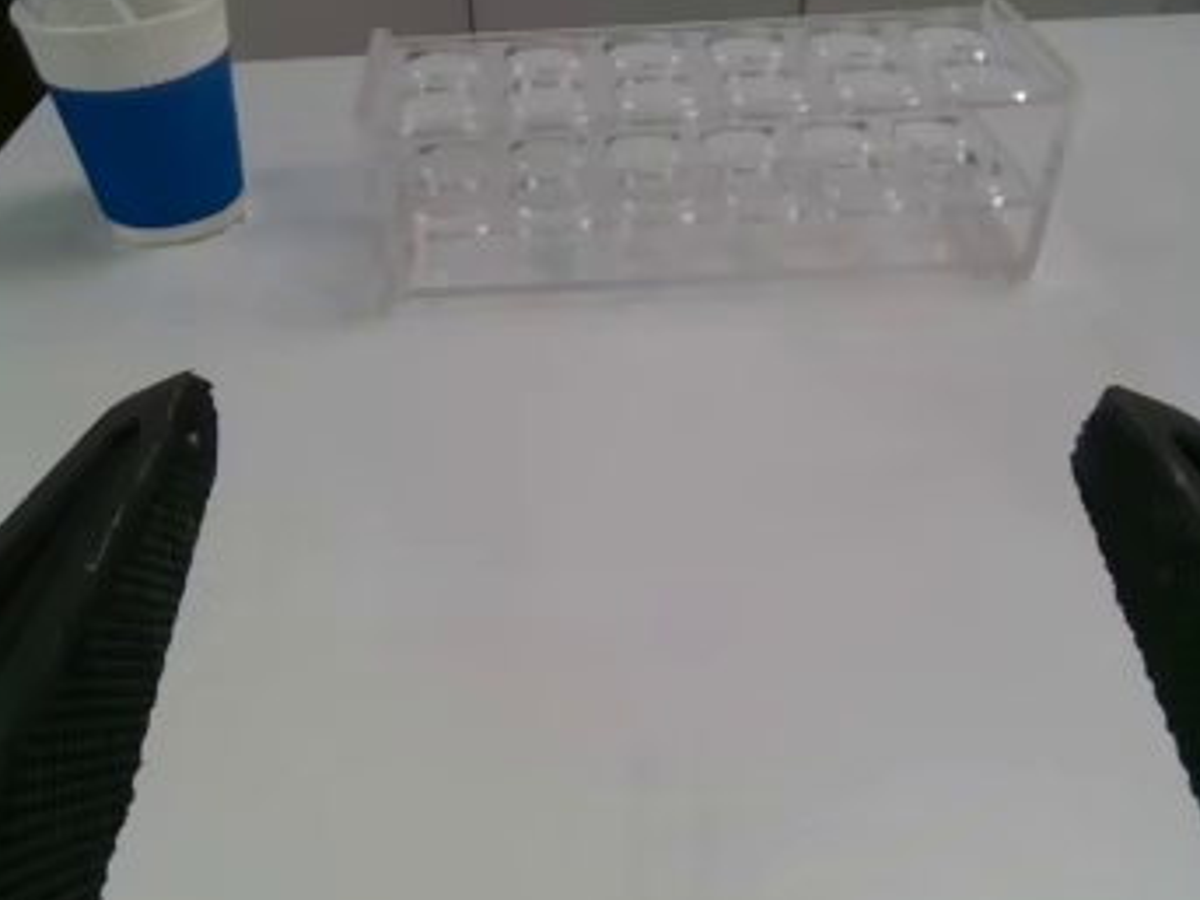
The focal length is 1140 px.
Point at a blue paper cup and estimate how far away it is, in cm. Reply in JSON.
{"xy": [134, 75], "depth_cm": 40.7}
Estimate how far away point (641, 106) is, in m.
0.38
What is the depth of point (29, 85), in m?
2.54
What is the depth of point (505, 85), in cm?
39.6
